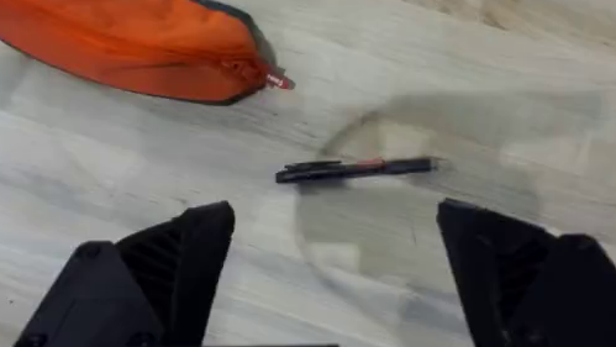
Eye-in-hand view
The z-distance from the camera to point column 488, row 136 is 0.356 metres.
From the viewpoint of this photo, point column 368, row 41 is 0.362 metres away.
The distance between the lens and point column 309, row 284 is 0.392 metres.
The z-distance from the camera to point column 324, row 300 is 0.392 metres.
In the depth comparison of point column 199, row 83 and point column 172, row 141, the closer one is point column 199, row 83.
